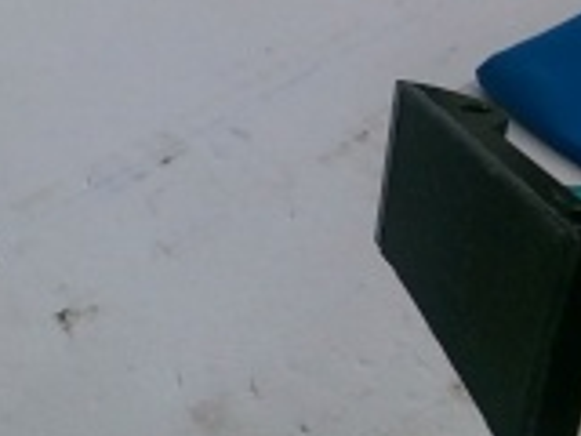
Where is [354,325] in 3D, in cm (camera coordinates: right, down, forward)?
(1.7, 3.1, 25.0)

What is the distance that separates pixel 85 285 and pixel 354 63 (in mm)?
160

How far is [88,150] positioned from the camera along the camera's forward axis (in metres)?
0.28

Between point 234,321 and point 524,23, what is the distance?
8.64 inches

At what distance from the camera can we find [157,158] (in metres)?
0.29

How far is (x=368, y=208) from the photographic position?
0.28m

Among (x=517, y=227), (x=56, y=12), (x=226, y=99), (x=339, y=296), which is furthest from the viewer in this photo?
(x=56, y=12)

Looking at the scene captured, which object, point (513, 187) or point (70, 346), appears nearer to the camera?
point (513, 187)

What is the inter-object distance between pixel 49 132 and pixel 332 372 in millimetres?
135

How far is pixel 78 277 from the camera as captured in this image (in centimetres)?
24.4

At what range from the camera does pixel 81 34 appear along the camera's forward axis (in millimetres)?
332

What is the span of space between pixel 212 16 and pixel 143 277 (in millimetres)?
153

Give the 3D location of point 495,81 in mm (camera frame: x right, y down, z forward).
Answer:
(78, -54, 329)

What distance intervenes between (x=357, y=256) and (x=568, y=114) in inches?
4.49

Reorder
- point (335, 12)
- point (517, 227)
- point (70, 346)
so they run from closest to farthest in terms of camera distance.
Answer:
point (517, 227)
point (70, 346)
point (335, 12)

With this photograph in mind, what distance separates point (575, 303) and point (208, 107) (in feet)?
0.79

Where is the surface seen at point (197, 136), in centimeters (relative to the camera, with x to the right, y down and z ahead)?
(-3.5, -3.1, 29.7)

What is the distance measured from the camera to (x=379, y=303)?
0.843ft

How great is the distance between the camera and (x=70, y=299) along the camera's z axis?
0.24 m

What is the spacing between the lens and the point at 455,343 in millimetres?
99

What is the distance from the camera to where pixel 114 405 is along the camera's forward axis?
218 millimetres

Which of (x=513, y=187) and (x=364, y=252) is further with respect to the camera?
(x=364, y=252)
